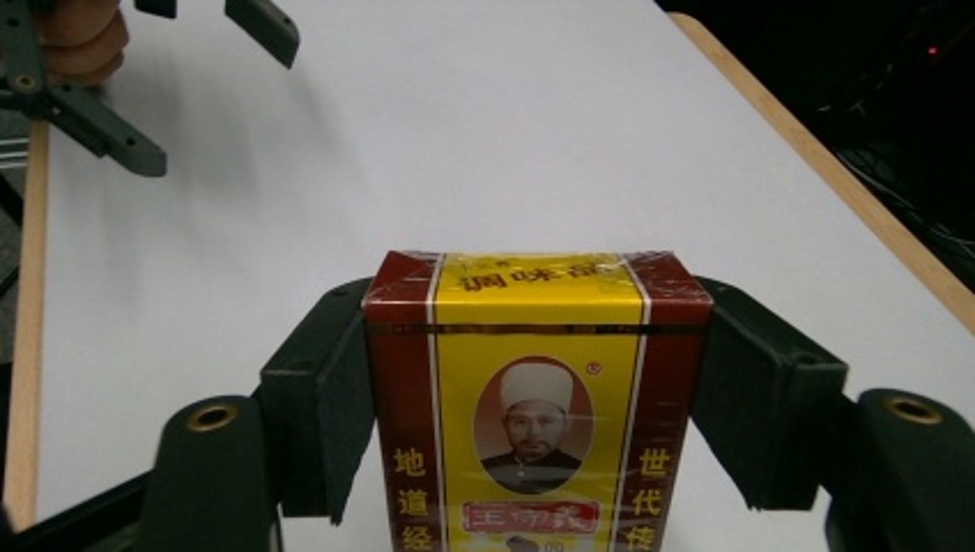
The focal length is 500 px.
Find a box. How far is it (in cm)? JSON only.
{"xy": [536, 348], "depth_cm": 8.5}
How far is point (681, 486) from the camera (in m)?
0.235
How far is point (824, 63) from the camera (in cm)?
124.5
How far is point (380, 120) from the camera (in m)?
0.331
